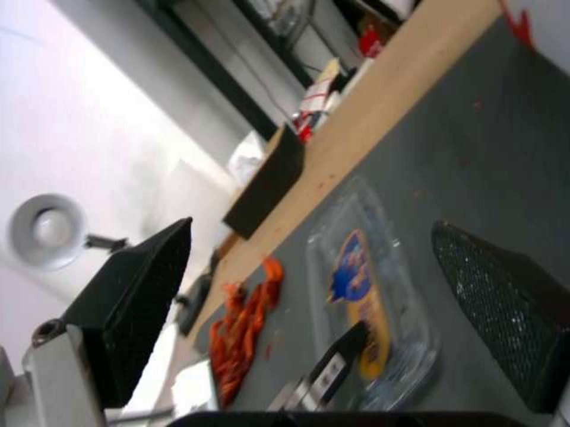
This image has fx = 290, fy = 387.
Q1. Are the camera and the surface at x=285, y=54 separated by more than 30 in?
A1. Yes.

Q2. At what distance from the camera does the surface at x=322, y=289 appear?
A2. 36.6 cm.

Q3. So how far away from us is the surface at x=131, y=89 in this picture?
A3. 71.0 cm.

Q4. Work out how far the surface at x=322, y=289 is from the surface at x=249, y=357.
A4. 15.0 cm.

